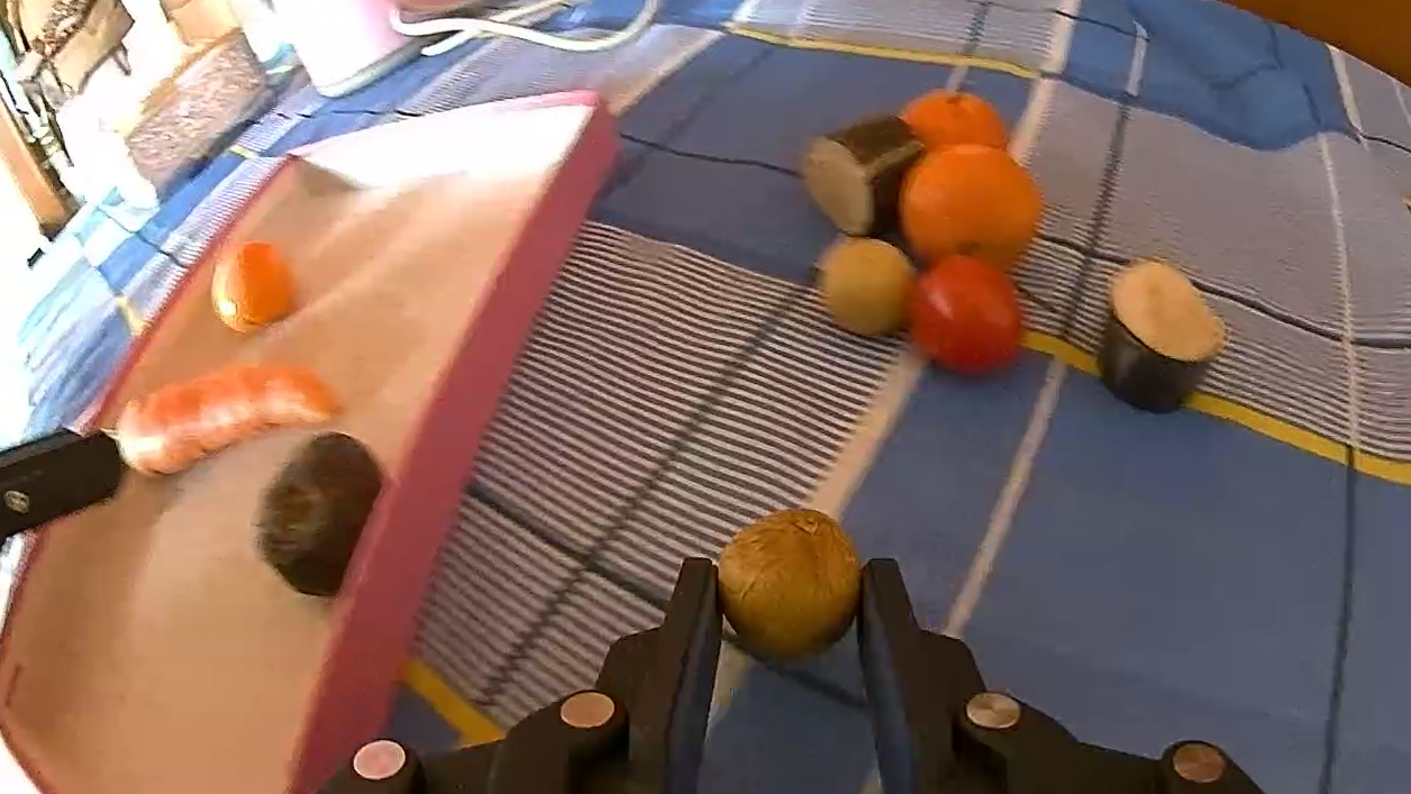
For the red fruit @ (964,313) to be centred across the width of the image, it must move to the left.
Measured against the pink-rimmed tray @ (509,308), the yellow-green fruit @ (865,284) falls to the right in the image.
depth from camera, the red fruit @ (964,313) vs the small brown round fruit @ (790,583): farther
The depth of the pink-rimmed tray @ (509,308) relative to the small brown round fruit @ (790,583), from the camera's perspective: farther.
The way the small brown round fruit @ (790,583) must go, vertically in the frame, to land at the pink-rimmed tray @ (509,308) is up.
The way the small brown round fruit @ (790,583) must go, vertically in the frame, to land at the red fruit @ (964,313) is up.
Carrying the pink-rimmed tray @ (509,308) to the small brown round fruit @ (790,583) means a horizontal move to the right in the frame.
